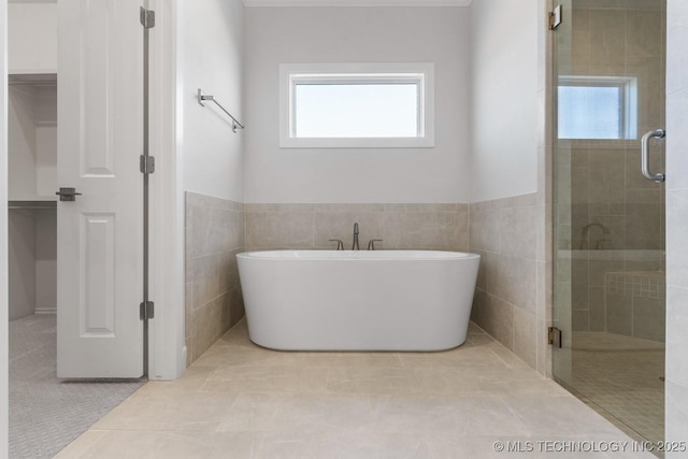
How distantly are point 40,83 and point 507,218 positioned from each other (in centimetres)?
385

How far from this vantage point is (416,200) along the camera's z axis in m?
3.62

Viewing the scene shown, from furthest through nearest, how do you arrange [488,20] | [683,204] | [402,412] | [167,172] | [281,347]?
[488,20] → [281,347] → [167,172] → [402,412] → [683,204]

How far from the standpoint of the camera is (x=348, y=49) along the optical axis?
11.8 ft

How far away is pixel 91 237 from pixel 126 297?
1.12 ft

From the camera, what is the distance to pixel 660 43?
1423 millimetres

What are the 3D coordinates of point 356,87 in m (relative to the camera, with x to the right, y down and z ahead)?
(0.11, -1.29, 3.78)

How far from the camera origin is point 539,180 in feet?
7.19

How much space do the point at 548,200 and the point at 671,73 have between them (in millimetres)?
952

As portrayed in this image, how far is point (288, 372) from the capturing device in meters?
2.22

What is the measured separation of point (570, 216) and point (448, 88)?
2.00 meters

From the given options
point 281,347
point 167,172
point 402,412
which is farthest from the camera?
point 281,347

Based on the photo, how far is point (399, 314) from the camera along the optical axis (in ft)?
8.36

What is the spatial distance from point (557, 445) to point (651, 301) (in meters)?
0.61

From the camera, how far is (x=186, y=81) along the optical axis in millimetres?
2256

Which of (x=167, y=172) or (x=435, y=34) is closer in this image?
(x=167, y=172)

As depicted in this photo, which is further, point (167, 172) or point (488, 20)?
point (488, 20)

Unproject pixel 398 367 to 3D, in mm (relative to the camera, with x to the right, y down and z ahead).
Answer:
(301, 763, 2309)

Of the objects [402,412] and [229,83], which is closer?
[402,412]

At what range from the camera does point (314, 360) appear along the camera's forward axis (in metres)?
2.42

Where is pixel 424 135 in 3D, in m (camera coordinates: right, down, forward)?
(0.70, -0.82, 3.64)

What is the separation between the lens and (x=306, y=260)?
2.50 meters

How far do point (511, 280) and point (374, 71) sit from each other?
2.14 metres
